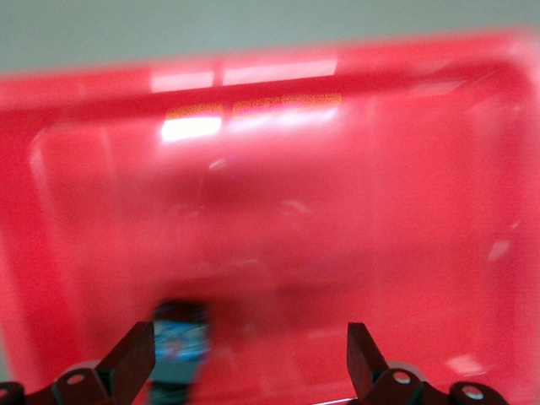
**Question:** How close are the fingertips to the blurred button seen at (179, 346), distance-wise (cm)? Tell me briefly.
**Answer:** 5.8 cm, roughly.

